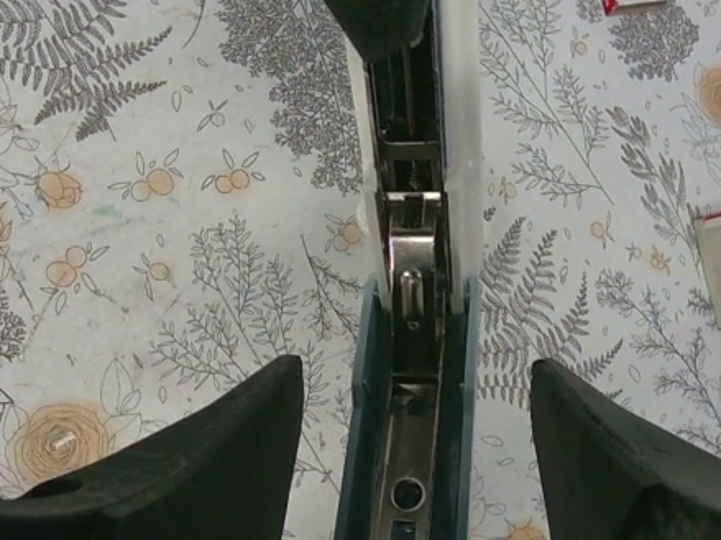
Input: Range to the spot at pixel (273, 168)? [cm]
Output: 32.7 cm
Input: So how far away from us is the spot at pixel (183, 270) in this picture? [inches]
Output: 12.3 in
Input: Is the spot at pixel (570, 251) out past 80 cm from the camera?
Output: no
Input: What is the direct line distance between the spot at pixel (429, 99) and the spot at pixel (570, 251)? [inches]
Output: 9.4 in
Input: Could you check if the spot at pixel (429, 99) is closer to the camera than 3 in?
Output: no
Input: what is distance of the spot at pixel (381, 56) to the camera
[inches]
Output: 4.9 in
